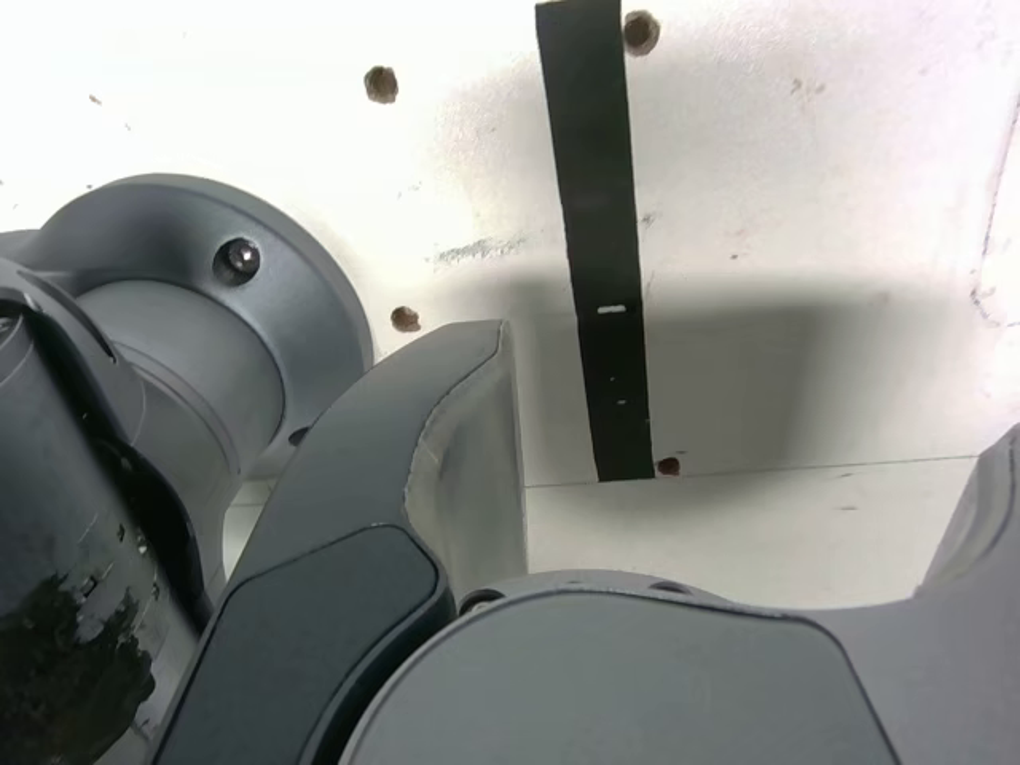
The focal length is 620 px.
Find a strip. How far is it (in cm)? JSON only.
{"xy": [603, 257], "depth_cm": 17.7}
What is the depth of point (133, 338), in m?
0.15
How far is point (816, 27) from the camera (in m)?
0.14
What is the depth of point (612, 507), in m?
0.23
